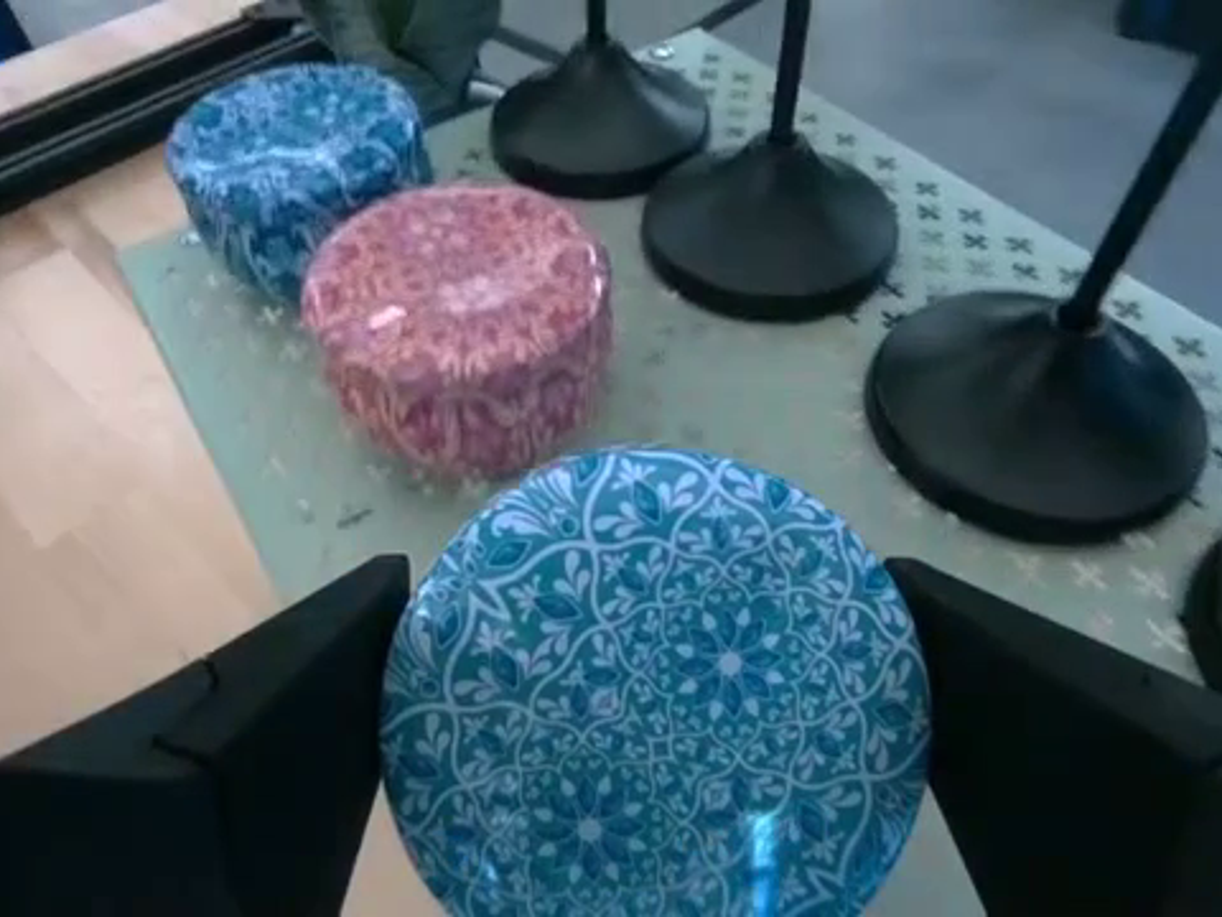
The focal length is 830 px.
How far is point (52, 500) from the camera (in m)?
0.352
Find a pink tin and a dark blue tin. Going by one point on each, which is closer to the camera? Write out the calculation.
Pink tin: pixel (467, 304), depth ≈ 15.4 cm
Dark blue tin: pixel (296, 156), depth ≈ 19.1 cm
Compare the depths: 15.4 < 19.1
Closer to the camera: pink tin
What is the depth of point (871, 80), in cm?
213.8
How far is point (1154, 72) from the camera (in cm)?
209.9
